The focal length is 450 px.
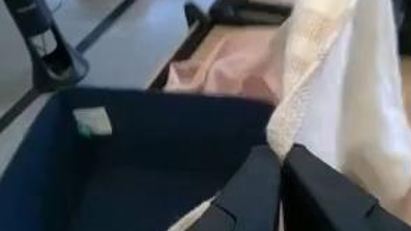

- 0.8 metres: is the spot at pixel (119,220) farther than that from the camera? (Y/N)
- N
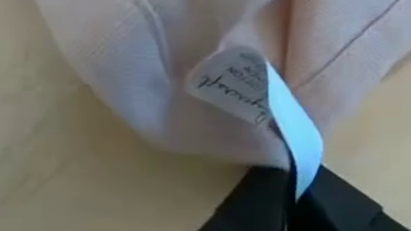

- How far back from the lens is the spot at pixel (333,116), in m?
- 0.1 metres
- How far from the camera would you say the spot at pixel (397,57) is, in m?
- 0.1 metres
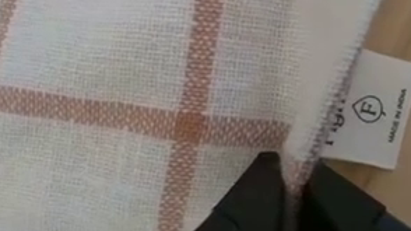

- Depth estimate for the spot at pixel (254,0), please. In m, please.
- 0.1 metres
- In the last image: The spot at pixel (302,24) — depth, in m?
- 0.1 metres
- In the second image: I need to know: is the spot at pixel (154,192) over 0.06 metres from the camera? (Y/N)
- Y
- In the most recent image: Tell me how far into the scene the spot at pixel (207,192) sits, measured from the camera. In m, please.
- 0.1 metres
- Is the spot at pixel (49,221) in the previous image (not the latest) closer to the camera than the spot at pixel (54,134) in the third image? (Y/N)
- Y
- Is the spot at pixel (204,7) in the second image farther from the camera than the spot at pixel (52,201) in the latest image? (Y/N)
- N
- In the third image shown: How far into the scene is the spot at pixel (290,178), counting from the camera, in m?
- 0.1 metres
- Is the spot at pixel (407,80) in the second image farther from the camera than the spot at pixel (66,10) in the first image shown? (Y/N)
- N
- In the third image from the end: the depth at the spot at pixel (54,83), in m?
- 2.1 metres
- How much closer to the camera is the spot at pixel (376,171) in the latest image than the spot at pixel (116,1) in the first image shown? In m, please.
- 2.5 metres
